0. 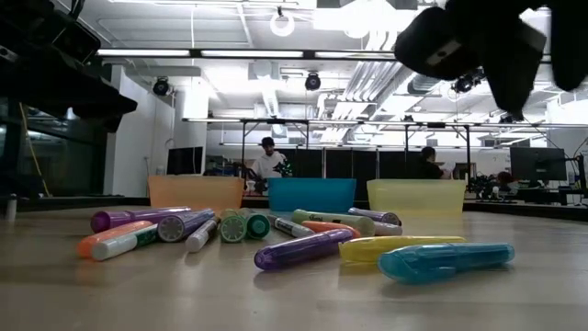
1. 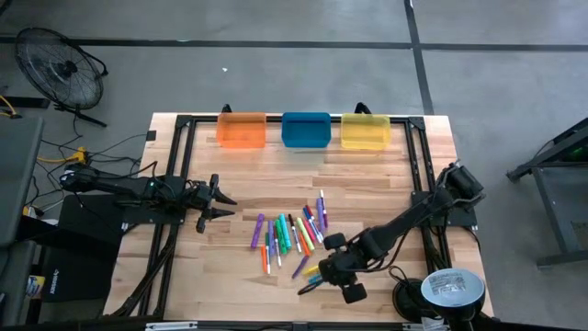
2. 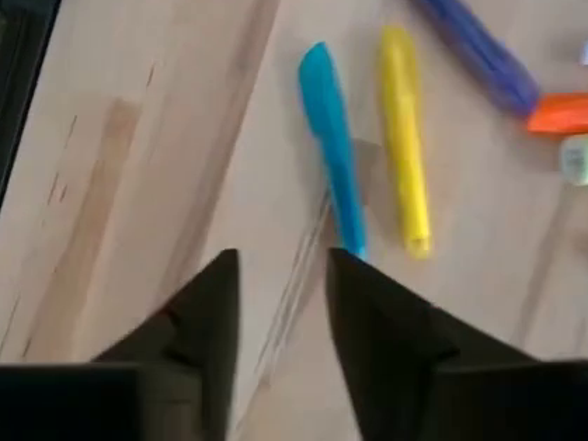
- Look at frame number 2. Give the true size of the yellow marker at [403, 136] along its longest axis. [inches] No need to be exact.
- Roughly 4 inches.
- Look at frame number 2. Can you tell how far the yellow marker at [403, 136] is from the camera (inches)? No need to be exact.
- Roughly 7 inches.
